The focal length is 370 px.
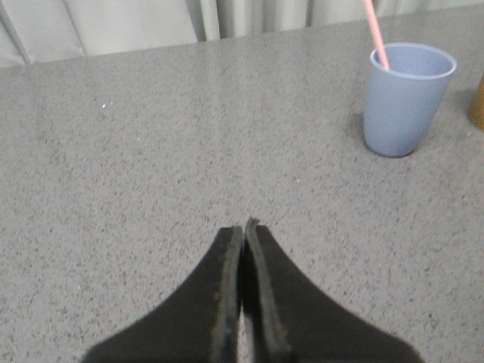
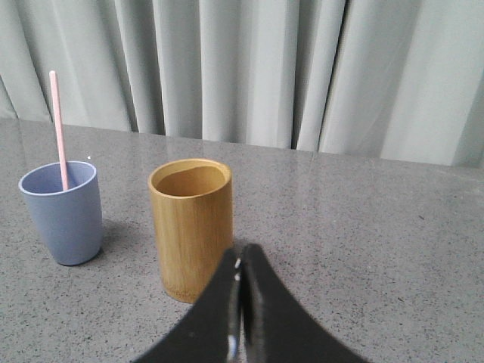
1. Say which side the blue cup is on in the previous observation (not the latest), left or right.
Right.
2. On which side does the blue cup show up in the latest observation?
Left.
